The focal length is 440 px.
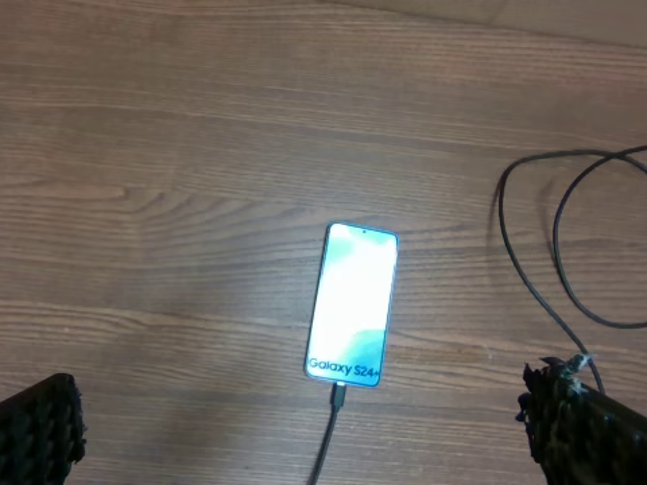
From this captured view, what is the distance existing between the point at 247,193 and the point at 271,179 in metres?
0.030

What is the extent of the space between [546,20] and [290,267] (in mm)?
441

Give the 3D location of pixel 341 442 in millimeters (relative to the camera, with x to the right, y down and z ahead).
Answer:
(17, 194, 426)

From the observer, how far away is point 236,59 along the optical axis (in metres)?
0.483

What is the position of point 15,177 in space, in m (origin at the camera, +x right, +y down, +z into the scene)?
(-0.310, -0.066, 0.417)

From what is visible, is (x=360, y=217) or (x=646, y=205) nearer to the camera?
(x=360, y=217)

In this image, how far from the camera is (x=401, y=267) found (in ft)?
1.541

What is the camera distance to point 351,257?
454 millimetres

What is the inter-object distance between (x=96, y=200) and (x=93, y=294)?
0.313 feet

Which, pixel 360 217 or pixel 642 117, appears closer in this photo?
pixel 360 217

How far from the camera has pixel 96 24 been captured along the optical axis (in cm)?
46.3

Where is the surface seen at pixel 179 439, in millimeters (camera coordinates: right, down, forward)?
(-135, 185, 400)

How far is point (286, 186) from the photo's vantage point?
0.465 metres

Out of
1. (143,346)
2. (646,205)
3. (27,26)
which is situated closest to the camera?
(143,346)

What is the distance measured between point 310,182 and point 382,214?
84 millimetres

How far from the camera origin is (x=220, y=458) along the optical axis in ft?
1.323

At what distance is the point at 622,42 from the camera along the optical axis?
1.890 feet

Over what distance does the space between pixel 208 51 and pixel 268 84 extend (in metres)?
0.077

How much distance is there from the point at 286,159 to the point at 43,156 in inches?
9.82

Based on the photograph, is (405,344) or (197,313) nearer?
(197,313)

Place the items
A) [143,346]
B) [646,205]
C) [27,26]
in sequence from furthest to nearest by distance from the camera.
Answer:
[646,205]
[27,26]
[143,346]

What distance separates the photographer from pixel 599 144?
1.777ft

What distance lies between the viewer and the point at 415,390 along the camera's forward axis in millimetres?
448
